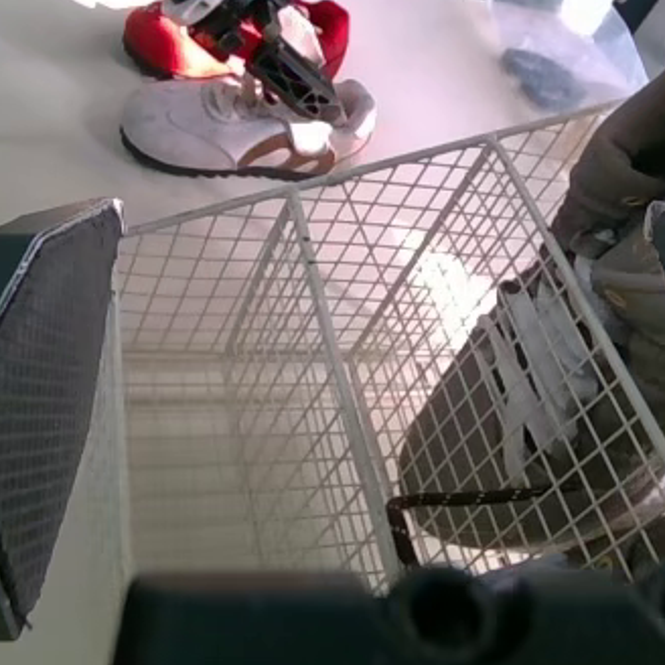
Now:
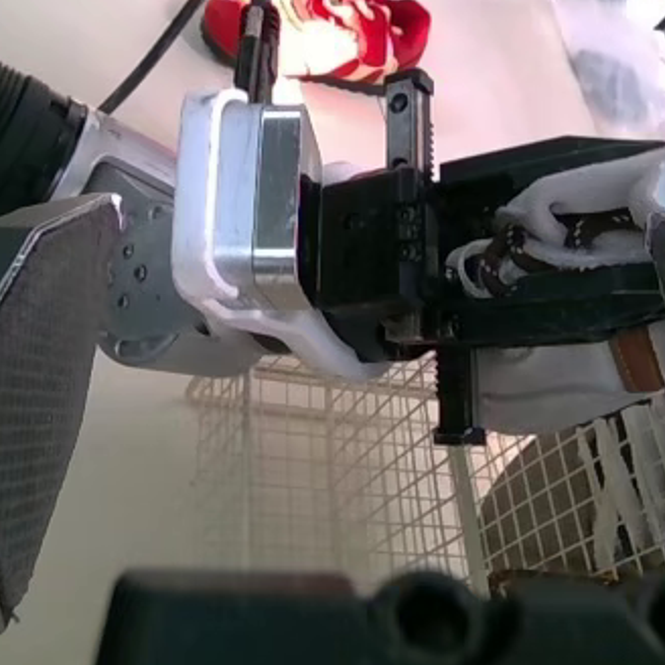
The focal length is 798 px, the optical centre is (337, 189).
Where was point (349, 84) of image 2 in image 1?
hidden
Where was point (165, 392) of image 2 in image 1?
hidden
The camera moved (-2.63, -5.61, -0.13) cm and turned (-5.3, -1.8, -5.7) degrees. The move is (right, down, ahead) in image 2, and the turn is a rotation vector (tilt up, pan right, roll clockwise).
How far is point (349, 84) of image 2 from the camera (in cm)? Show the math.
Same point in image 1: hidden, so can't triangulate
Estimated depth ~ 59.6 cm
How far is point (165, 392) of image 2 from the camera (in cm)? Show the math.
Same point in image 1: hidden, so can't triangulate
Estimated depth ~ 39.3 cm
